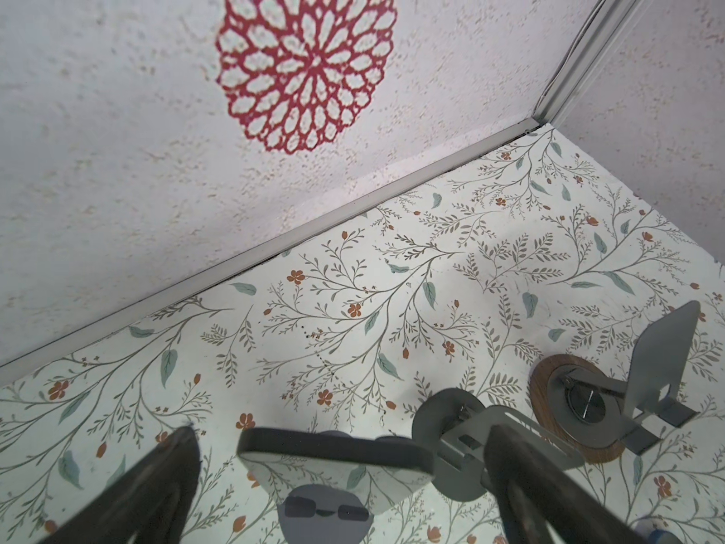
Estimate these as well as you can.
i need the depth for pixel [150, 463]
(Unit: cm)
about 7.4 centimetres
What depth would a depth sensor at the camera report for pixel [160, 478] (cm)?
about 7.2 centimetres
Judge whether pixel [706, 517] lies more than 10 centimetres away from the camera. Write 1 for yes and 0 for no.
1
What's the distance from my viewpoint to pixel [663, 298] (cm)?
about 36.3 centimetres
